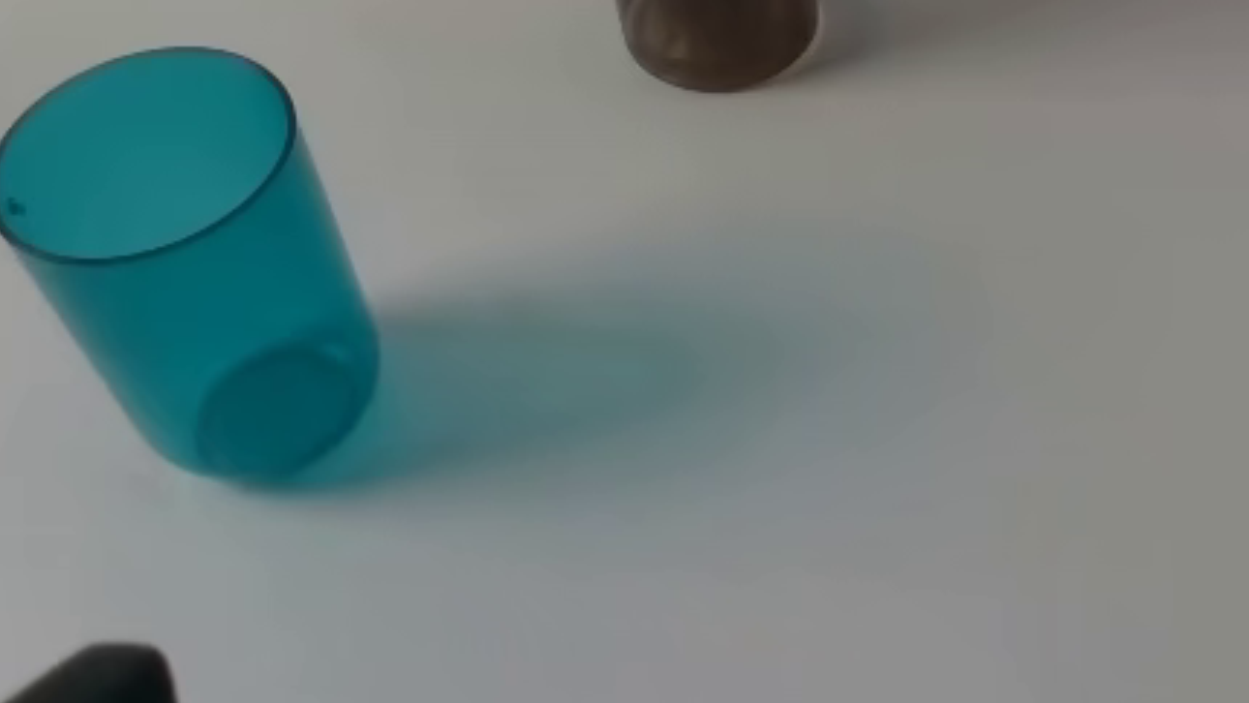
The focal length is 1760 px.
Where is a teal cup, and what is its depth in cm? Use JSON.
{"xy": [178, 265], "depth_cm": 36.8}
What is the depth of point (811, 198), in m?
0.478
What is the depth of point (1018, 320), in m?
0.442
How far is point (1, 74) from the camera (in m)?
0.529
